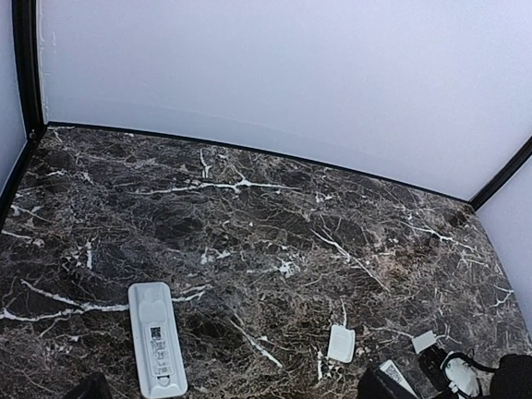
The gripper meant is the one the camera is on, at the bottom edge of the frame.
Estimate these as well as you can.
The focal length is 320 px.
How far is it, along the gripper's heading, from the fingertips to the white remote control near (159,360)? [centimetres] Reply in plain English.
Around 15.3 centimetres to go.
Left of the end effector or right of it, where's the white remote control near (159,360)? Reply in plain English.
For the white remote control near (159,360), it's left.
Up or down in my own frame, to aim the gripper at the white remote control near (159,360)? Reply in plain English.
It's down in the gripper's frame.
